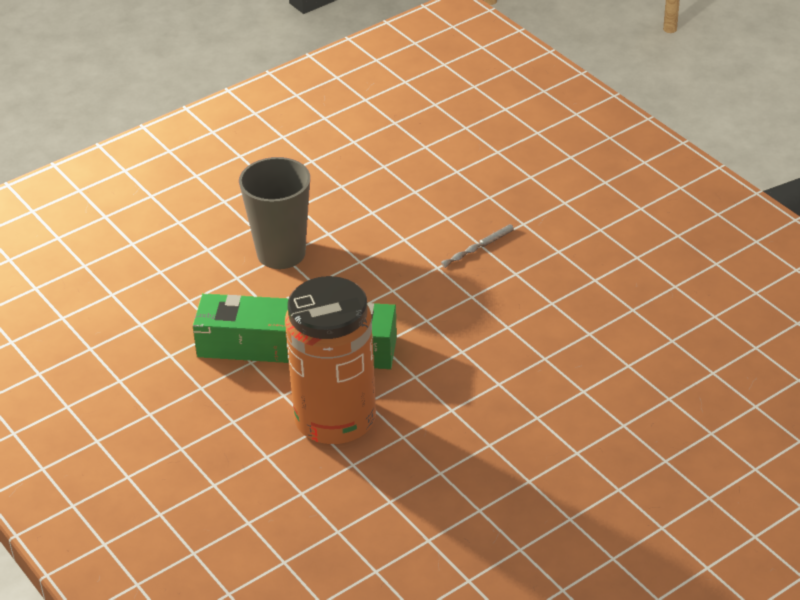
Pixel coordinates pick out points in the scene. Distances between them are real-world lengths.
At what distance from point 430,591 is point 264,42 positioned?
2.320 metres

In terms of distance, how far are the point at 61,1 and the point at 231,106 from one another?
1.895 meters

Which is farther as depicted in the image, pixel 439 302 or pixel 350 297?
pixel 439 302

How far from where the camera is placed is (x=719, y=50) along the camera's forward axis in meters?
3.638

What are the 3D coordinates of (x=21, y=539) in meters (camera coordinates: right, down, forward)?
(-0.330, 0.209, 1.585)

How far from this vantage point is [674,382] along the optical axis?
1.710 meters

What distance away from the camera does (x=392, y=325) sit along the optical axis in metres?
1.719

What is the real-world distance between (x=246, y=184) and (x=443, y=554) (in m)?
0.461

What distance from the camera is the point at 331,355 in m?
1.579

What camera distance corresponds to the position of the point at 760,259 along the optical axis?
1.839 m

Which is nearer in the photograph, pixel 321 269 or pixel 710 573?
pixel 710 573

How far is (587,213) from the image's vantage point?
1.900 meters

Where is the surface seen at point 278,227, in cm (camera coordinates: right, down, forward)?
(-12.0, -7.2, 180.0)

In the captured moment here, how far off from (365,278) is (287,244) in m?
0.086

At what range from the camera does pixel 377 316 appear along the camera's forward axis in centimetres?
172.6

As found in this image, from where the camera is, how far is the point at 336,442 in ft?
5.420

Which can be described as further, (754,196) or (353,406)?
(754,196)
